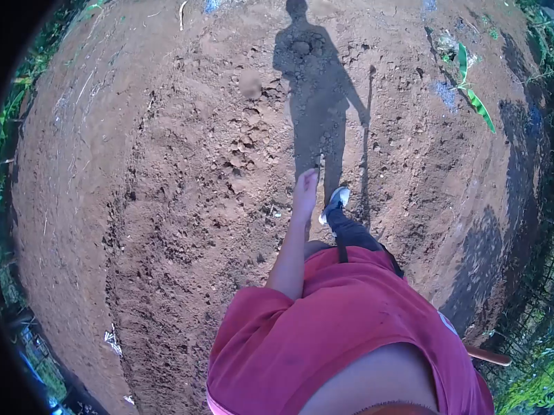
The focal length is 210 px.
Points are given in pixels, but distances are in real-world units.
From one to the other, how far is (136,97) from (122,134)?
12.42 inches

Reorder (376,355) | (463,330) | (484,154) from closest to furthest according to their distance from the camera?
(376,355)
(484,154)
(463,330)

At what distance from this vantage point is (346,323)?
20.6 centimetres

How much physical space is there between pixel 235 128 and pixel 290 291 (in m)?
1.083

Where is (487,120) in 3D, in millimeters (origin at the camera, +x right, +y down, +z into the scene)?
(1500, -675, 875)

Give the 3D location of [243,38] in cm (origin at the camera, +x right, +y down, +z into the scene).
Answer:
(-29.6, -119.7, 115.9)

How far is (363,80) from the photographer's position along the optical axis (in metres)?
1.152

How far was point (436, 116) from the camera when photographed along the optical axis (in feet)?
3.870

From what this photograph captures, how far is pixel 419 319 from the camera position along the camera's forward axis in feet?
0.633

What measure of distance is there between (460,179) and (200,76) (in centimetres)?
201.6

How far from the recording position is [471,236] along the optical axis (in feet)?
3.949

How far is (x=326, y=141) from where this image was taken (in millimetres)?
1168

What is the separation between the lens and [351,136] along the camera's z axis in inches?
49.86

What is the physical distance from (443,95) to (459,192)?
2.583 ft

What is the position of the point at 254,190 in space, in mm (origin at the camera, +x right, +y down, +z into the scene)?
(-141, -109, 1331)

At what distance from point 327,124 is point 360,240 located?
80.6 centimetres

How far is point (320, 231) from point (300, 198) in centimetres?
79.7

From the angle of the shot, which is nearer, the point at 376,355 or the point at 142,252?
the point at 376,355

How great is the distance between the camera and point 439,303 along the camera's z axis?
4.237ft

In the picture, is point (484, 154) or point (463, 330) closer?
point (484, 154)

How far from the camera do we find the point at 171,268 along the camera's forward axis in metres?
1.353

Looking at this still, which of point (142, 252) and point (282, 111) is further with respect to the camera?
point (142, 252)

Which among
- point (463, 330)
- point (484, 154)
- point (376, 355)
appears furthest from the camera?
point (463, 330)
